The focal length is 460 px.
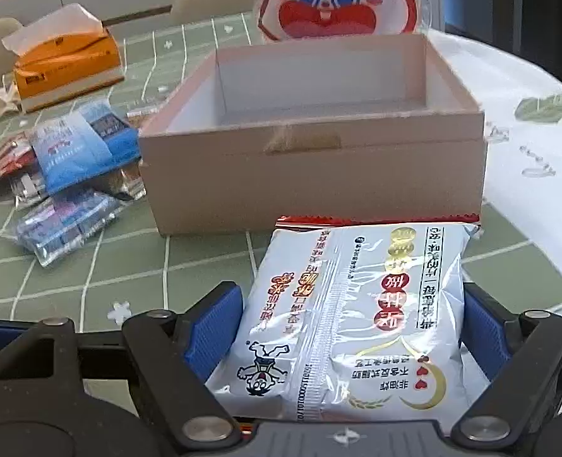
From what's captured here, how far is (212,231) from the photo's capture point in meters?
0.289

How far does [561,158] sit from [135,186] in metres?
0.316

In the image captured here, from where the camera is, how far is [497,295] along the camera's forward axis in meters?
0.210

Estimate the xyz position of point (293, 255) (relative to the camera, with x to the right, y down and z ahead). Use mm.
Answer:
(4, 9, 159)

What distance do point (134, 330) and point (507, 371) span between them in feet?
0.240

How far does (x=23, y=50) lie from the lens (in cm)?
56.7

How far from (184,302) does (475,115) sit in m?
0.183

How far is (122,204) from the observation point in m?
0.329

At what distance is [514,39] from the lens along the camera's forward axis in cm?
260.8

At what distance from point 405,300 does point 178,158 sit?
175mm

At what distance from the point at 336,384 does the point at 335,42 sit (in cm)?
35.5

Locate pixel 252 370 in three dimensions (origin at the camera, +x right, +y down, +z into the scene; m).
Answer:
(-0.008, 0.039, 0.126)

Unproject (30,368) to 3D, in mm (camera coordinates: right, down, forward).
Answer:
(-49, 28, 80)

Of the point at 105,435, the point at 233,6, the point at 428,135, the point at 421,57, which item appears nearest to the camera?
the point at 105,435

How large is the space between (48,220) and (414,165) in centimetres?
24.7

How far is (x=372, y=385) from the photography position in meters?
0.110

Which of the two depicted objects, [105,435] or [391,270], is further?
[391,270]

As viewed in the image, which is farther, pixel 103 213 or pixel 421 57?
pixel 421 57

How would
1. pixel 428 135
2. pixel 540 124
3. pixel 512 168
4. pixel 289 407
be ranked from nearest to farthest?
pixel 289 407 < pixel 428 135 < pixel 512 168 < pixel 540 124

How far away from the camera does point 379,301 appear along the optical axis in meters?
0.133

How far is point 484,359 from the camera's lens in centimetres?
10.5

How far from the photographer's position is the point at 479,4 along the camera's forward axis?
2.742 metres

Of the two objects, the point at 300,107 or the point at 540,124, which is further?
the point at 300,107
